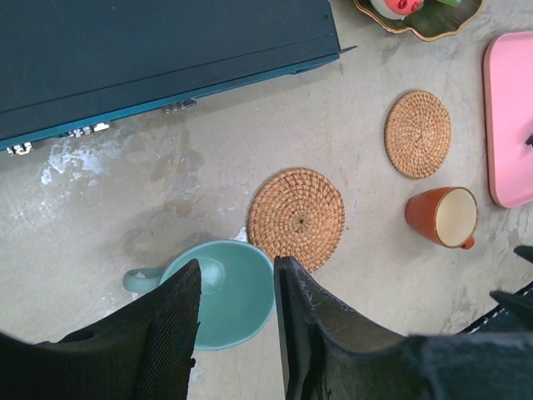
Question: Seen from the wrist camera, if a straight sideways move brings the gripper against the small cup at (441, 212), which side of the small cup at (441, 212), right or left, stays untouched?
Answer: right

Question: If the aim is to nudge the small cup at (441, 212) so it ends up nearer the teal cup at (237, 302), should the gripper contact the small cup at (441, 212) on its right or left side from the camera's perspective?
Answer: right

